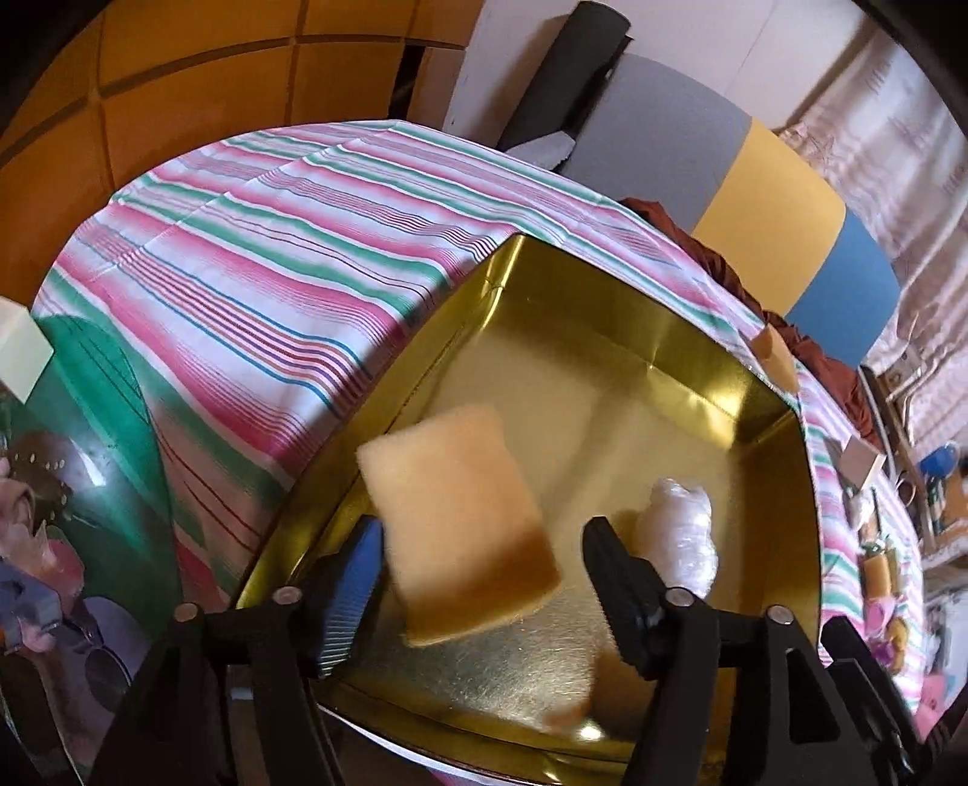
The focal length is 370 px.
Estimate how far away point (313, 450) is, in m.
0.162
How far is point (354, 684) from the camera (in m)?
0.115
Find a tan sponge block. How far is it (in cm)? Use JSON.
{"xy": [472, 563], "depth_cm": 11.4}
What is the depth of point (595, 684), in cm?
13.7
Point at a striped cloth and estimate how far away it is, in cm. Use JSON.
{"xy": [260, 274], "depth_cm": 21.2}
